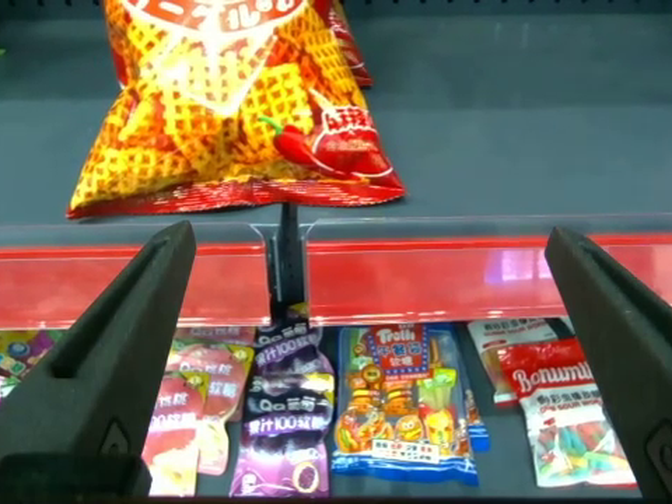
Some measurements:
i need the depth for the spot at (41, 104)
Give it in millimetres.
approximately 298 mm
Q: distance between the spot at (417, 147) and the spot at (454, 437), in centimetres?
approximately 36.3 cm
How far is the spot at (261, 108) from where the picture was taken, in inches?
approximately 7.5 in
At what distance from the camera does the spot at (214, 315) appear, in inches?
approximately 8.4 in
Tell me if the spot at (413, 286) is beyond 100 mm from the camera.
yes
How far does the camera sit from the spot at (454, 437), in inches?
approximately 19.6 in
